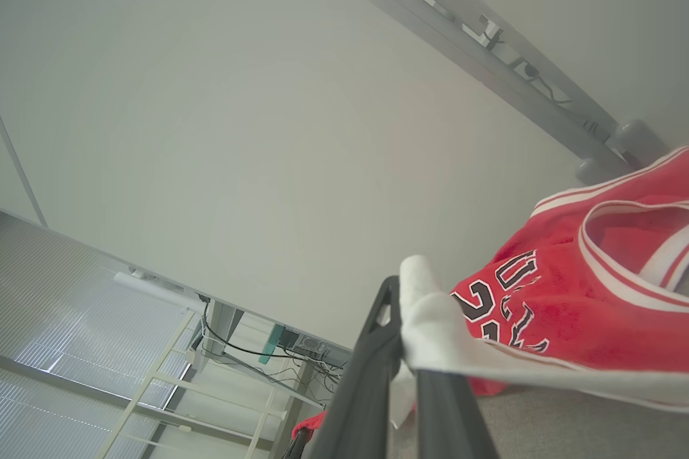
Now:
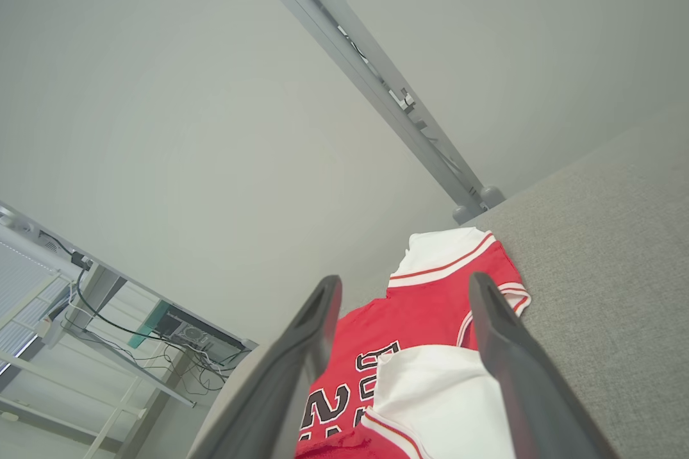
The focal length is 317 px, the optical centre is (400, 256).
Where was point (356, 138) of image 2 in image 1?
[428, 106]
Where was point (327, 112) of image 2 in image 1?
[388, 84]
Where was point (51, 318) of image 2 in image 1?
[194, 348]
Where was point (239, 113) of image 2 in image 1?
[293, 118]
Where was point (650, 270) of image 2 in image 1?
out of view
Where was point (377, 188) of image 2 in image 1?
[466, 163]
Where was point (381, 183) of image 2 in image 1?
[470, 155]
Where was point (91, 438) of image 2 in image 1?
[248, 440]
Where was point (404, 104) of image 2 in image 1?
[484, 40]
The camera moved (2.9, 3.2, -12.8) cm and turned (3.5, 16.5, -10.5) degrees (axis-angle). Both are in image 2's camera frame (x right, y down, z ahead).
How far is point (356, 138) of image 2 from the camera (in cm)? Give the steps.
Match in image 1: (428, 106)
Lens distortion: small
Corrected for the turn = (428, 106) rotated by (-3.5, -16.5, 10.5) degrees = (362, 128)
Parallax in y = 128 − 138 = -10 px
Pixels from centre = 128 − 256 = -128 px
Depth = (focal length × move down − pixels from centre × move ahead) / parallax = (317 × 3.2 − (-128) × (-12.8)) / (-10) = (1014.4 − 1638.4) / (-10) = -624 / (-10) = 62.4 cm
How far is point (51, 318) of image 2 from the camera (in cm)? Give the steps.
Match in image 1: (194, 348)
Lens distortion: too large to triangulate
Estimated depth ≈ 109.7 cm
